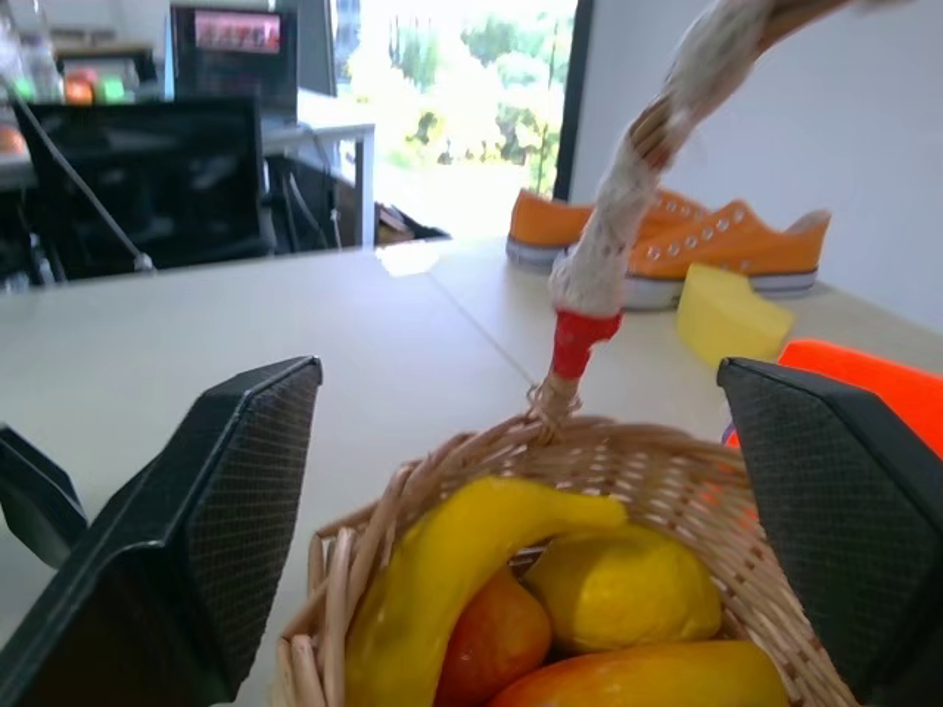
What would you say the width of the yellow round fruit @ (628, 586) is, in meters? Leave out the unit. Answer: 0.038
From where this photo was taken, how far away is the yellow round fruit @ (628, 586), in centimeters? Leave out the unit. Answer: 21.3
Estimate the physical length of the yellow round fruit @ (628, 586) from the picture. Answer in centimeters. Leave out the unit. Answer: 6.9
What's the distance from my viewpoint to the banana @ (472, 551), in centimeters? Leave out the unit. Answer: 18.8
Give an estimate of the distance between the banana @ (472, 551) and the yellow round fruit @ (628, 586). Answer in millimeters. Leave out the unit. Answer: 67
